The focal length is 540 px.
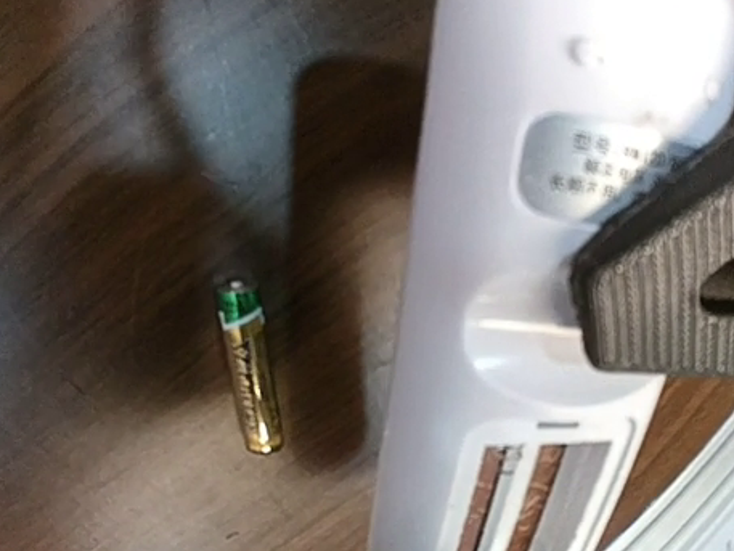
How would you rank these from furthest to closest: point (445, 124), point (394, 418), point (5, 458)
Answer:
point (5, 458)
point (394, 418)
point (445, 124)

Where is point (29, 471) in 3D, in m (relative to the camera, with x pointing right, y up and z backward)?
(-0.088, -0.049, -0.115)

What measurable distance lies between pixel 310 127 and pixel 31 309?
0.259 ft

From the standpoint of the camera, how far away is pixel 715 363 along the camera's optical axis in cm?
6.0

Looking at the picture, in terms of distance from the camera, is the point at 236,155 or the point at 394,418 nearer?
the point at 394,418

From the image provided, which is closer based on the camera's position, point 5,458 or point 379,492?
point 379,492

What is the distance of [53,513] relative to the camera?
4.67 inches

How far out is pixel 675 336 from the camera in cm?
5.8

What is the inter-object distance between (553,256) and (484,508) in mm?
47

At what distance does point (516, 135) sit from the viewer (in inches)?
2.27

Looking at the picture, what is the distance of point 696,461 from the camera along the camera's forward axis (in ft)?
0.716

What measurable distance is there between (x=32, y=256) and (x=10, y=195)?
1.5 centimetres

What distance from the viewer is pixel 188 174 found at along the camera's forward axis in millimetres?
118

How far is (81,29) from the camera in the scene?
0.335 ft

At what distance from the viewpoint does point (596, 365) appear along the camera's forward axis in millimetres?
61

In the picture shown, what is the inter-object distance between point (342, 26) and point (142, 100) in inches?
2.00

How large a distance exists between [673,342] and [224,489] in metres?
0.119

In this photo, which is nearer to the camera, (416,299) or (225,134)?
(416,299)

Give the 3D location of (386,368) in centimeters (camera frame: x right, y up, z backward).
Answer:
(0.5, -2.5, -14.5)

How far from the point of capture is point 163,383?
4.89 inches

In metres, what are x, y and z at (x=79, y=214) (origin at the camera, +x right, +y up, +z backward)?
(-0.065, 0.014, -0.110)

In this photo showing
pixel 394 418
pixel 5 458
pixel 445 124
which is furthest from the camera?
pixel 5 458

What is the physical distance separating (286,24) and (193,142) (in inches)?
1.39
